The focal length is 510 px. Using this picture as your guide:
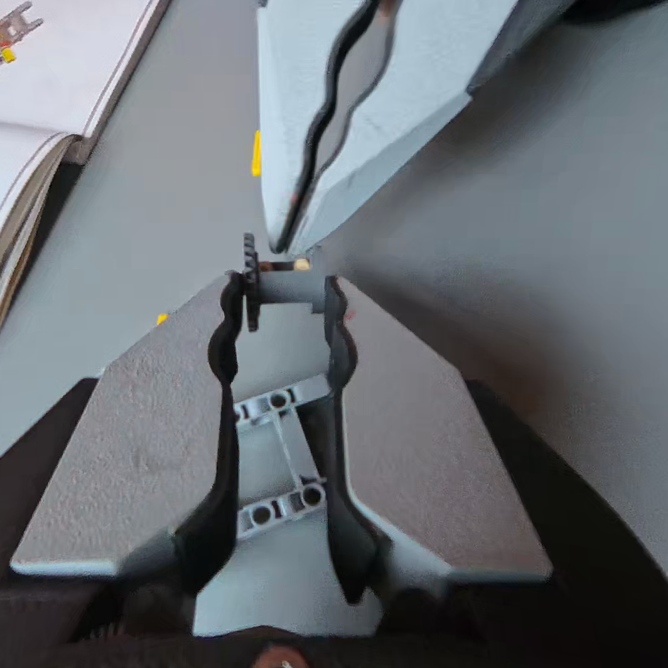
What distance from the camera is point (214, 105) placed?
0.235 meters

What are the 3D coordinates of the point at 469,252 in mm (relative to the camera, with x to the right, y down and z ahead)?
(48, -31, 192)

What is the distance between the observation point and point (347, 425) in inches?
3.35

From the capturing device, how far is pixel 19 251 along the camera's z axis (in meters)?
0.200

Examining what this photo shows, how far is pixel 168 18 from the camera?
0.265 m

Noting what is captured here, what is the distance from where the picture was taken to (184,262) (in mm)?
201

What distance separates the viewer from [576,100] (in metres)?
0.215

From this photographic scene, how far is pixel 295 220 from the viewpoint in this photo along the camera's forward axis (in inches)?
5.75

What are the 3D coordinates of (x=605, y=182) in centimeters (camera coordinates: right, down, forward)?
(9.9, -5.7, 19.9)

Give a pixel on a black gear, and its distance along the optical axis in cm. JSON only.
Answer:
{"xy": [250, 285], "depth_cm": 13.3}

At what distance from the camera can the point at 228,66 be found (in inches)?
9.61

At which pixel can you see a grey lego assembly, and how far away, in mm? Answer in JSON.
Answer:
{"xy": [287, 289], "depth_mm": 138}
